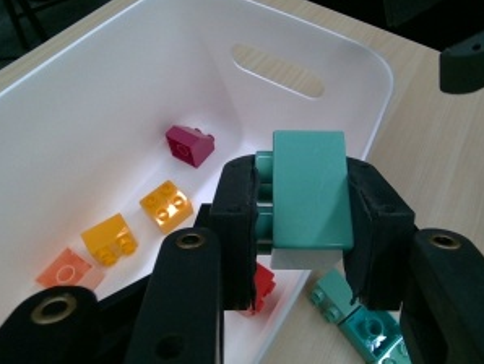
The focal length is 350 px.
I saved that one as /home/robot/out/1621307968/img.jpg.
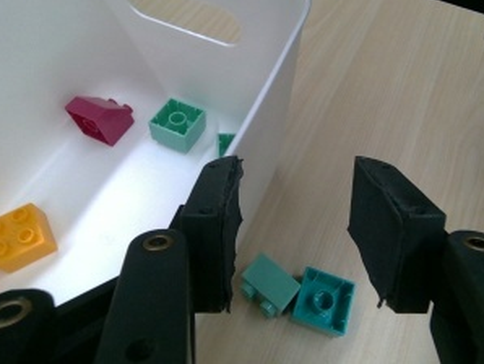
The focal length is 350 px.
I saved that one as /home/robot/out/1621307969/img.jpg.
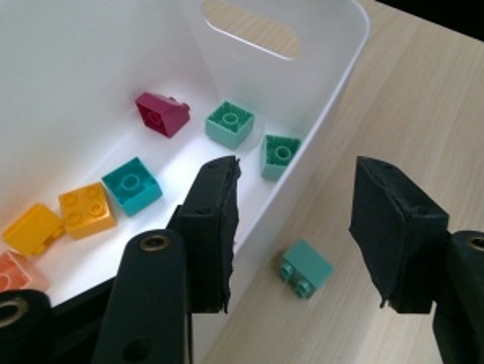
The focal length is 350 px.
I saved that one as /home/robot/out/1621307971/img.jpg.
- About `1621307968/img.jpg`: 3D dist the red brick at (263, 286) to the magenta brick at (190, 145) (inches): 5
